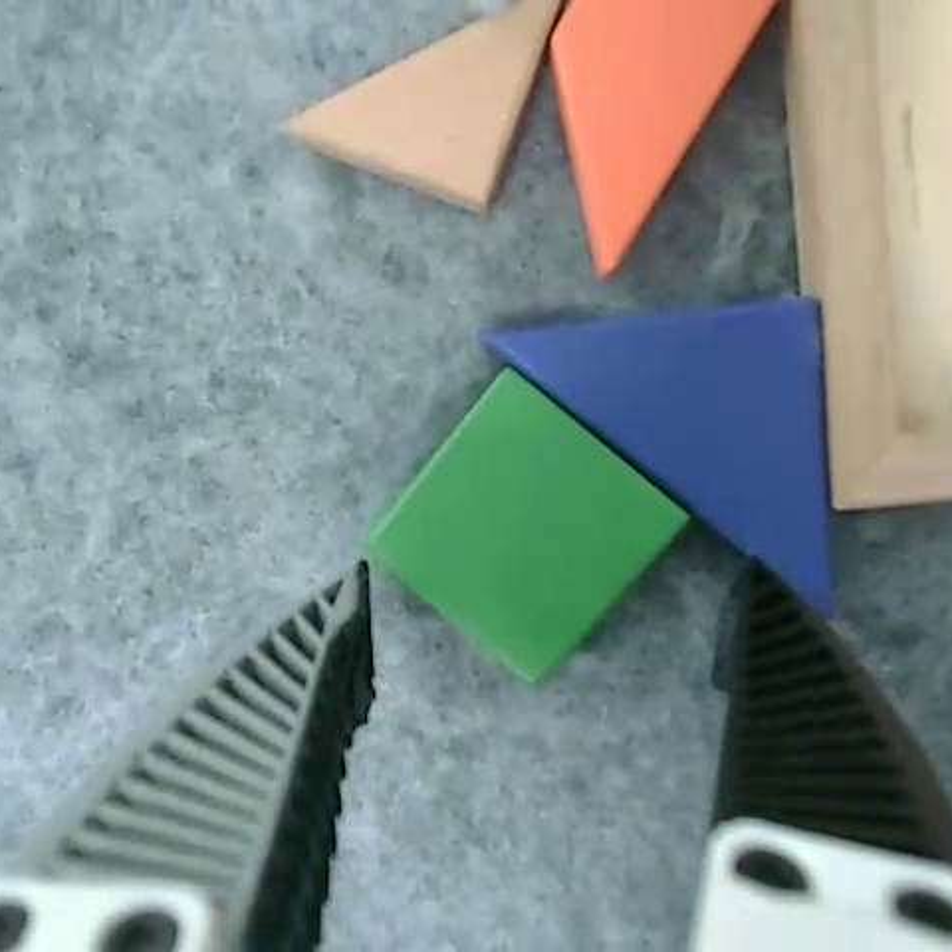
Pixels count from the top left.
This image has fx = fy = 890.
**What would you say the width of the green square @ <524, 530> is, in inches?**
1.4

